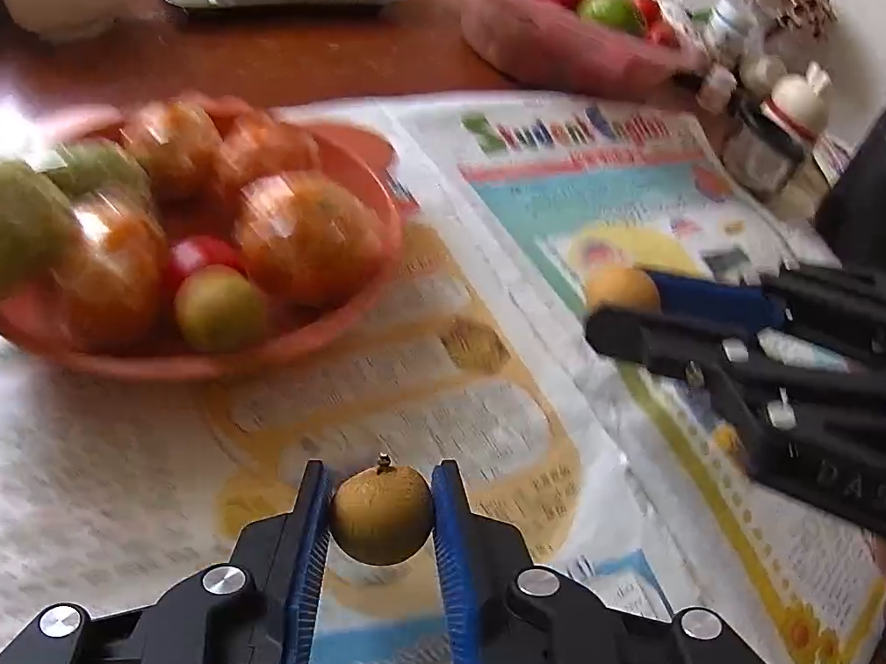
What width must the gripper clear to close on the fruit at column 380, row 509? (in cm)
about 2.3 cm

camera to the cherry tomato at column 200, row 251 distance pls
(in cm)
about 15.9 cm

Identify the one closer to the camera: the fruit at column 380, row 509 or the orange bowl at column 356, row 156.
the fruit

